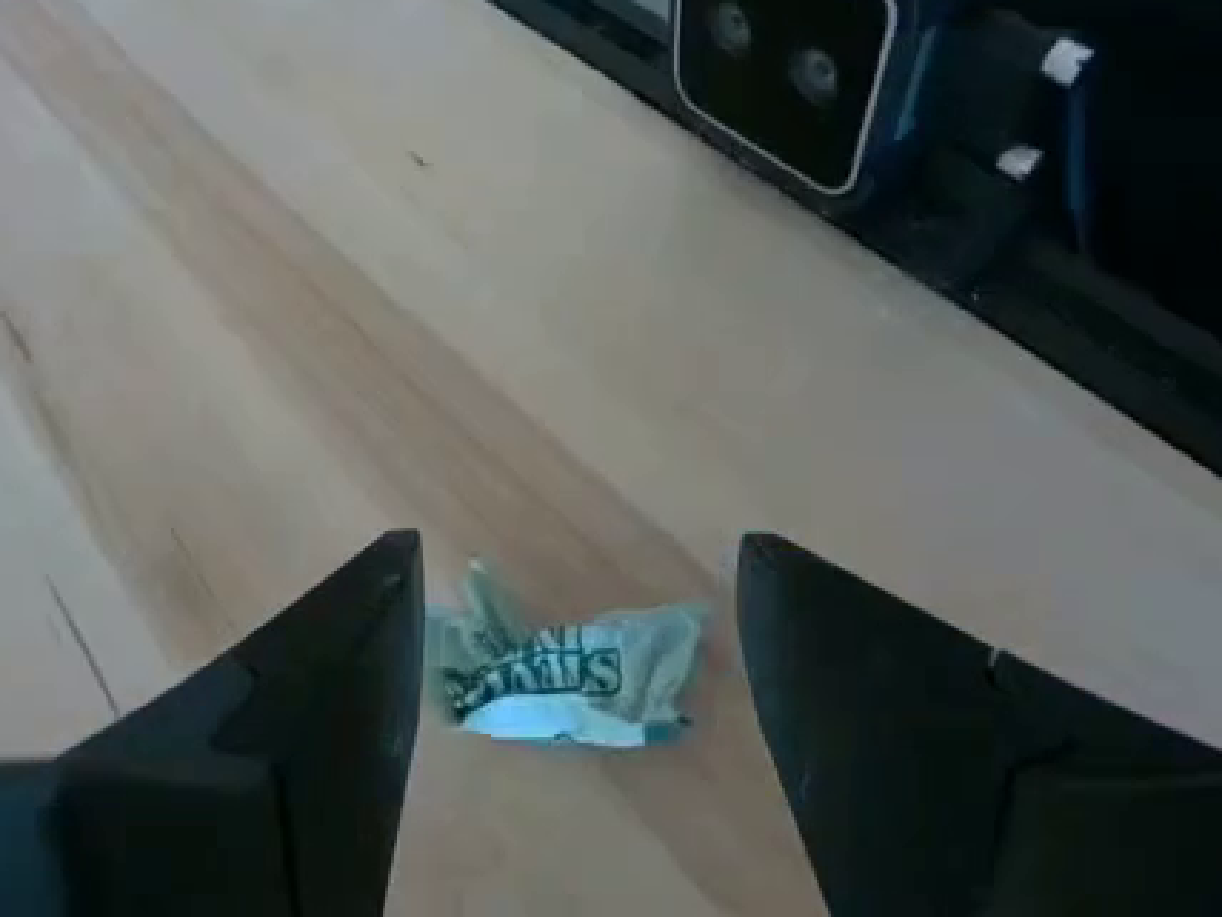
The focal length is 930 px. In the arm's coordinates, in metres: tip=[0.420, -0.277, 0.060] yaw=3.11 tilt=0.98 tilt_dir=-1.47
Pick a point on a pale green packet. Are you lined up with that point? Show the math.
Pale green packet: at (569, 684)
Spot straight below the gripper: (613, 667)
Error right in the image ≈ -0.007 m
Error up in the image ≈ -0.002 m
Image right, in the arm's axes = (cos(yaw), sin(yaw)) = (cos(3.11), sin(3.11)) = (-1.000, 0.032)
Image up, in the arm's axes = (-sin(yaw), cos(yaw)) = (-0.032, -1.000)
Move = error right × image right + error up × image up = -0.007 × (-1.000, 0.032) + (-0.002) × (-0.032, -1.000) = (0.007, 0.002) m
New position = tip + move = (0.420, -0.277) + (0.007, 0.002) = (0.427, -0.275) m
Distance to move = √(0.007² + 0.002²) = 0.007 m
Lined up (within 0.02 m)? 0.007 < 0.02, so yes
